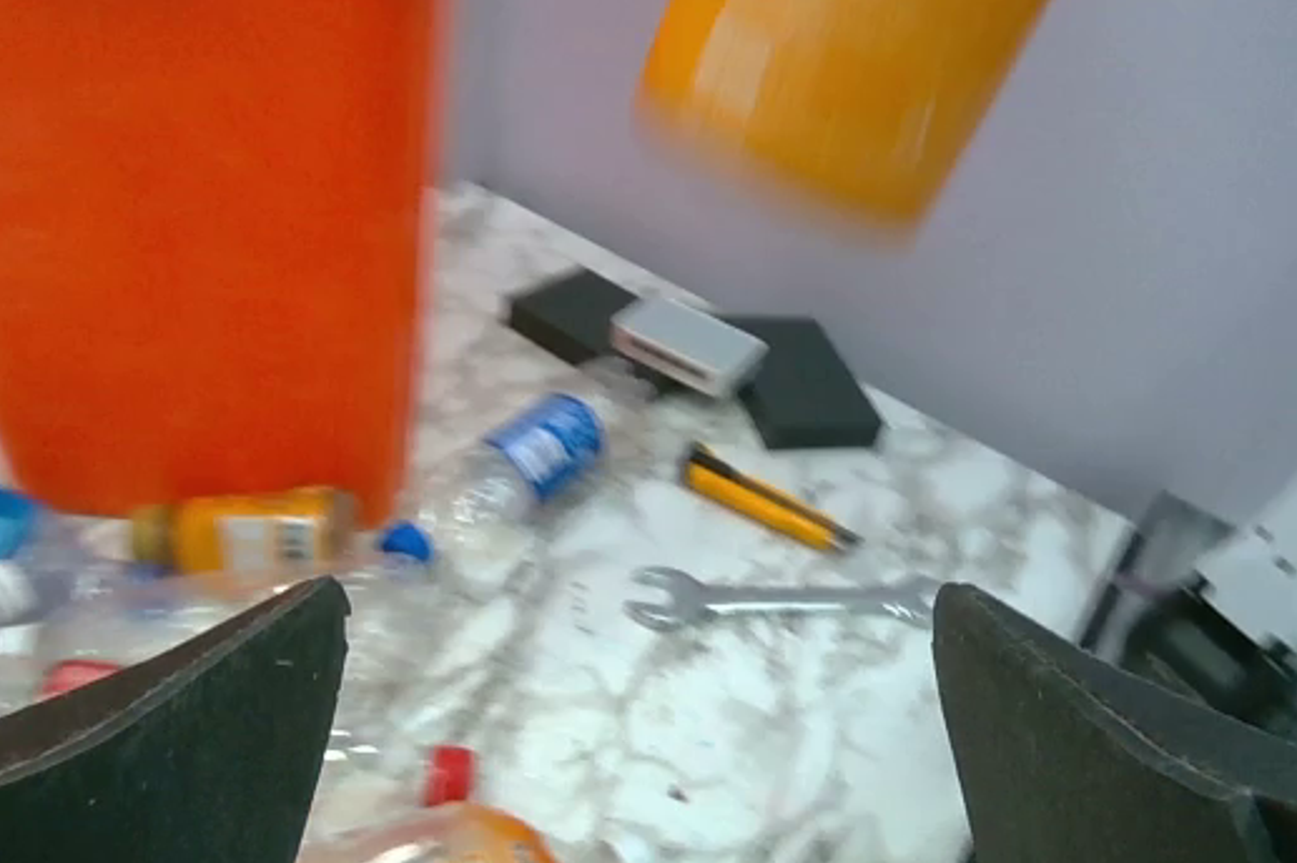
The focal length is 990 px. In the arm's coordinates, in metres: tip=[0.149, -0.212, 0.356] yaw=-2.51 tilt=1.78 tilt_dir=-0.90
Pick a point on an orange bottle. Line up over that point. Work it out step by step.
Orange bottle: pixel (851, 16)
Where the gripper would land: below the image
Offset right in the image ≈ 0.024 m
Offset up in the image ≈ 0.080 m
Image right, in the arm's axes = (cos(yaw), sin(yaw)) = (cos(-2.51), sin(-2.51)) = (-0.807, -0.590)
Image up, in the arm's axes = (-sin(yaw), cos(yaw)) = (0.590, -0.807)
Move = offset right * image right + offset up * image up = 0.024 * (-0.807, -0.590) + 0.080 * (0.590, -0.807) = (0.028, -0.079) m
Target = tip + move = (0.149, -0.212) + (0.028, -0.079) = (0.177, -0.291) m
Distance to move = sqrt(0.028^2 + (-0.079)^2) = 0.084 m
Already lined up (within 0.02 m)? 0.084 >= 0.02, so no
